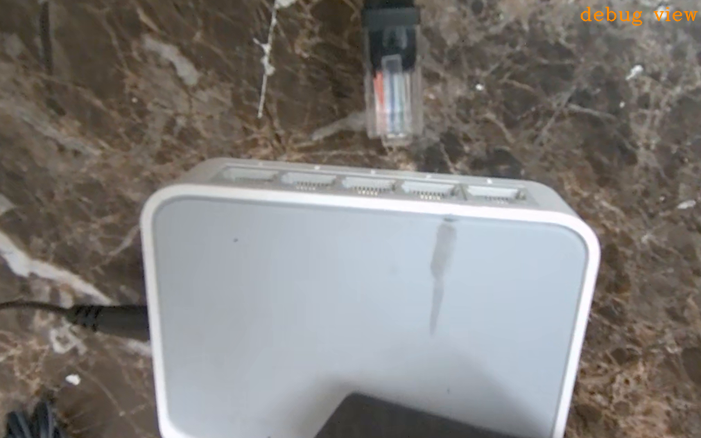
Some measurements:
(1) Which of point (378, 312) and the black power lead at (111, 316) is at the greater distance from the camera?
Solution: the black power lead at (111, 316)
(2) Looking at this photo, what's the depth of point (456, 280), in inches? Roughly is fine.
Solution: about 4 inches
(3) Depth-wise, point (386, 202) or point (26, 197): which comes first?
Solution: point (386, 202)
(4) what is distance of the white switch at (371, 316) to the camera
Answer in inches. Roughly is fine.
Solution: about 4 inches
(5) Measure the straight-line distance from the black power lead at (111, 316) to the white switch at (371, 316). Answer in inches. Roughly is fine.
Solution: about 3 inches
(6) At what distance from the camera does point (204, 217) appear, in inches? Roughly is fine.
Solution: about 4 inches
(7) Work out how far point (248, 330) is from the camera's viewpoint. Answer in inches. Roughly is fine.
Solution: about 5 inches
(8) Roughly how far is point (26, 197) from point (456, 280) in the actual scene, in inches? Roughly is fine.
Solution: about 5 inches
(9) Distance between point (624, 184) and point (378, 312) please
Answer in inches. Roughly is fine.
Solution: about 3 inches
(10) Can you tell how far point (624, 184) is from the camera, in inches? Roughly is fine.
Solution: about 5 inches
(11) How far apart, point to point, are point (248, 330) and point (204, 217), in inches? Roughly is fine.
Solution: about 1 inch
